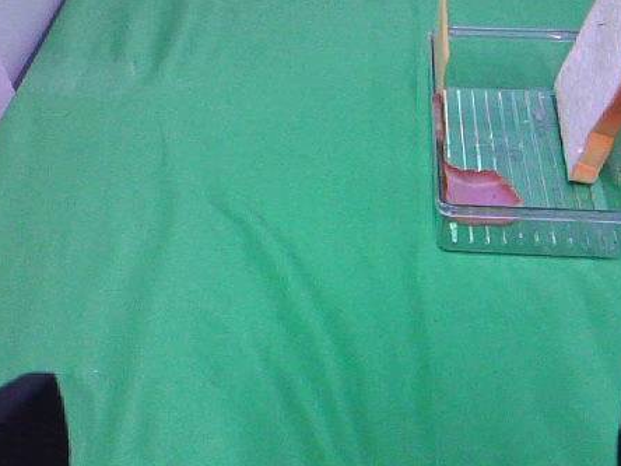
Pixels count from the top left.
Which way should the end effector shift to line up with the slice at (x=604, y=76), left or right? right
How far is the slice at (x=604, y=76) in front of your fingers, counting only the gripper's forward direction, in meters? about 0.363 meters
